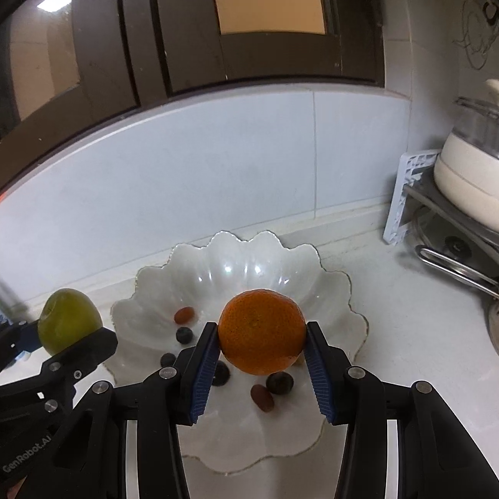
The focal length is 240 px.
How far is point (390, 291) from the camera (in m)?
0.308
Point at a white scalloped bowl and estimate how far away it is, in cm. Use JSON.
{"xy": [233, 435], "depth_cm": 18.6}
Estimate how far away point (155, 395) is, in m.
0.064
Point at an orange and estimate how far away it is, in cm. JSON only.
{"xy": [261, 328], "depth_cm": 10.2}
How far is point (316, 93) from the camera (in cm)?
23.4
